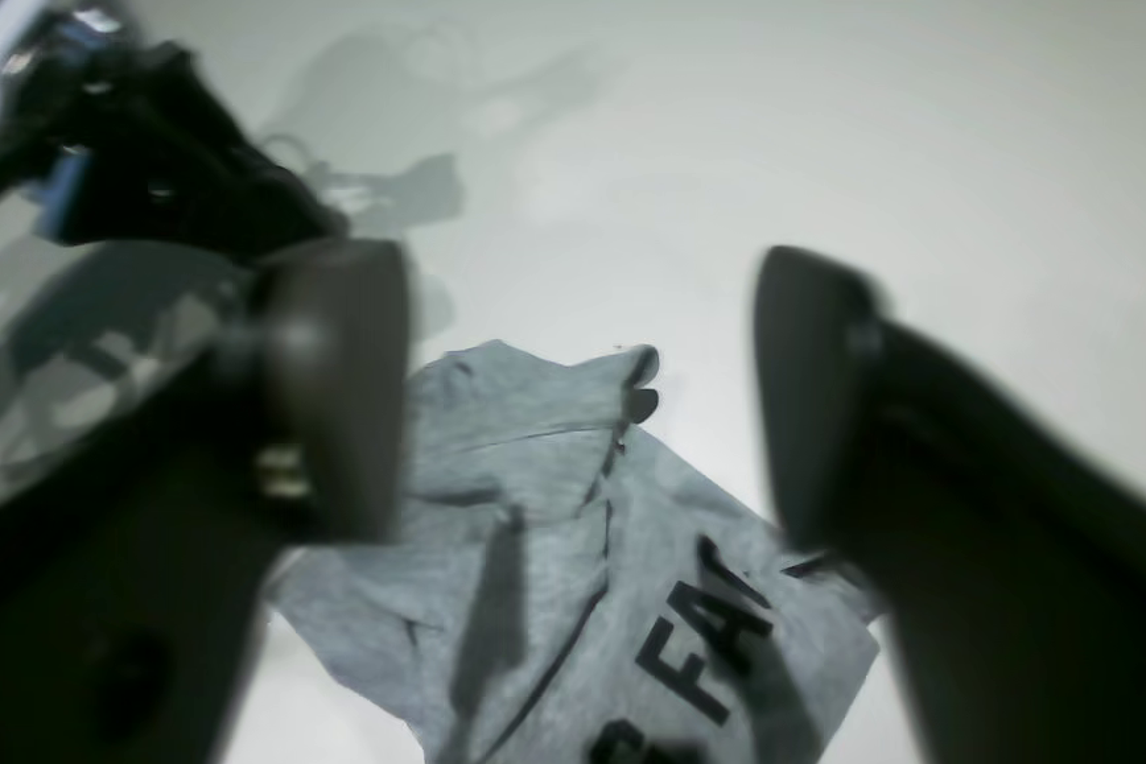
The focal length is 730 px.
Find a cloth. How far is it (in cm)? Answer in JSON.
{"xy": [597, 635], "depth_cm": 31.0}
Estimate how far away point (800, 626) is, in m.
0.31
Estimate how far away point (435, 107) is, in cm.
44.0
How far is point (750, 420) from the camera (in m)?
0.35
